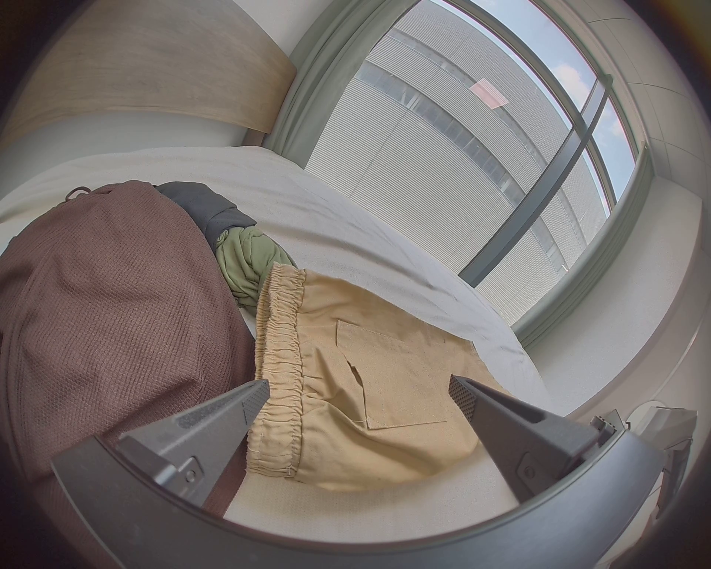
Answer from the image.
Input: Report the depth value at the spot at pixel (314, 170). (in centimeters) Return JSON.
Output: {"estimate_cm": 100.8}
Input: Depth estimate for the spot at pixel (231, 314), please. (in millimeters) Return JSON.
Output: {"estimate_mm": 158}
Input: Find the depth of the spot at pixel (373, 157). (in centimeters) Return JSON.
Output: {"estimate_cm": 97.7}
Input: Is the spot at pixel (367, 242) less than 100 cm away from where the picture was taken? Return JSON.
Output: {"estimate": true}
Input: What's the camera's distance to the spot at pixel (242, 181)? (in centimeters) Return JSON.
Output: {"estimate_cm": 40.1}
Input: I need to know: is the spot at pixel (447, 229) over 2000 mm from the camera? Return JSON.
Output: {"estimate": false}
